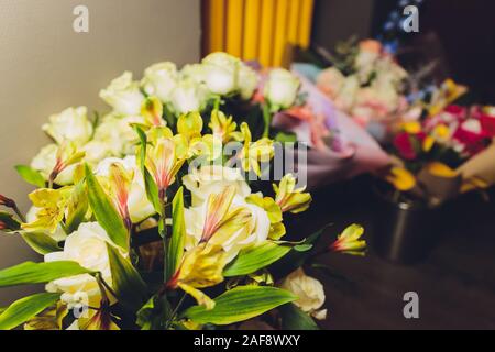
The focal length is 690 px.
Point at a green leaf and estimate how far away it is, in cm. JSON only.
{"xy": [240, 305], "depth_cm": 51.8}
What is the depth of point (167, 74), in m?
0.692
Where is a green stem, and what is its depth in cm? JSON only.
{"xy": [164, 229], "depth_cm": 51.7}
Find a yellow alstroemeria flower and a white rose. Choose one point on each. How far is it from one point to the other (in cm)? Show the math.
Yellow alstroemeria flower: pixel (200, 272), depth ~ 48.5 cm
White rose: pixel (88, 259), depth ~ 51.6 cm
Offset in the image plane ~ 8.6 cm
Depth offset = 51.6 - 48.5 = 3.1 cm
Straight-line distance = sqrt(offset in the image plane**2 + depth offset**2) = sqrt(8.6**2 + 3.1**2) = 9.1 cm
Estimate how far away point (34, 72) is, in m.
0.667
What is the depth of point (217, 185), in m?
0.543
